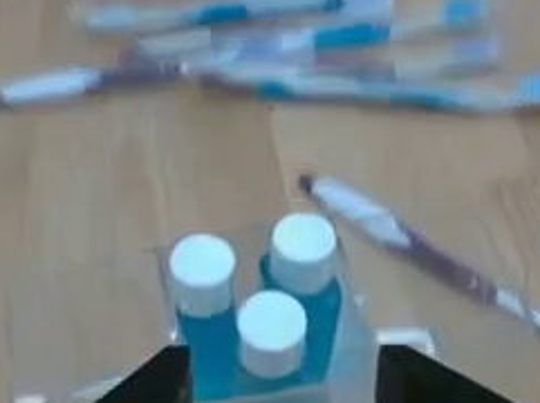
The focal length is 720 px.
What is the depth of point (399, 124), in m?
0.419
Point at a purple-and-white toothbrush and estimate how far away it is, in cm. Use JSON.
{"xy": [337, 198], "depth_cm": 38.4}
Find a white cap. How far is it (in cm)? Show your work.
Position in the image: (272, 314)
Opposite edges: (272, 292), (272, 377)
Apparent size = 377 − 292 = 85 px
True size ≈ 2.8 cm
Distance from the camera = focal length × true size ÷ apparent size = 720 × 2.8 ÷ 85 = 23.7 cm
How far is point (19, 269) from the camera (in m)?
0.365
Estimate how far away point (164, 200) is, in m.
0.389
